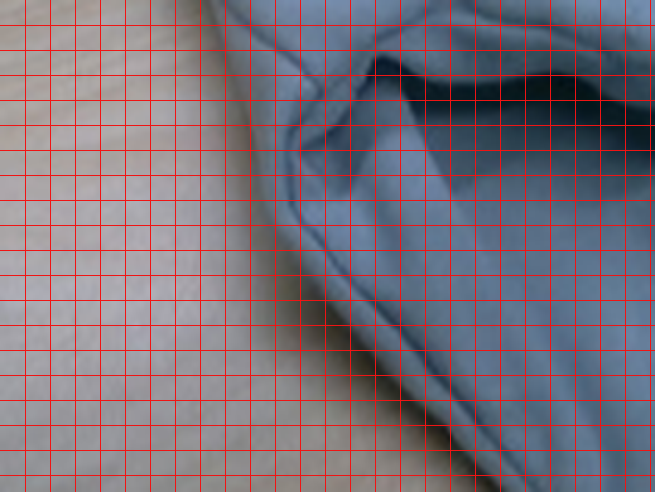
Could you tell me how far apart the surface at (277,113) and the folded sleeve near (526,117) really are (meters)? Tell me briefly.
Just about 0.032 m.

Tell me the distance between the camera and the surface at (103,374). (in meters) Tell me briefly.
Its depth is about 0.115 m.

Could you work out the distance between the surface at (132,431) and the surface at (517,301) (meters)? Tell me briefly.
The distance is about 0.044 m.

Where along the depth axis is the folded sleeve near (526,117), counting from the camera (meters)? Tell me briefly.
Approximately 0.120 m.

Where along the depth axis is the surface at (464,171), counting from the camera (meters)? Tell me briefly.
It's 0.117 m away.

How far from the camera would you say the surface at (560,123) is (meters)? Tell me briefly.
Close to 0.120 m.

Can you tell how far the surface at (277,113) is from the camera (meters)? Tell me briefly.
Maybe 0.104 m.

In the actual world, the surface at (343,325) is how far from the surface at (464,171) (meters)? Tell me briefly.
Close to 0.022 m.

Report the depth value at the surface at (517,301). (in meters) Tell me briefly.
0.116 m from the camera.

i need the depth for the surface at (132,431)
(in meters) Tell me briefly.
Somewhere near 0.112 m.

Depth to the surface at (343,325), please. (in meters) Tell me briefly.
About 0.121 m.

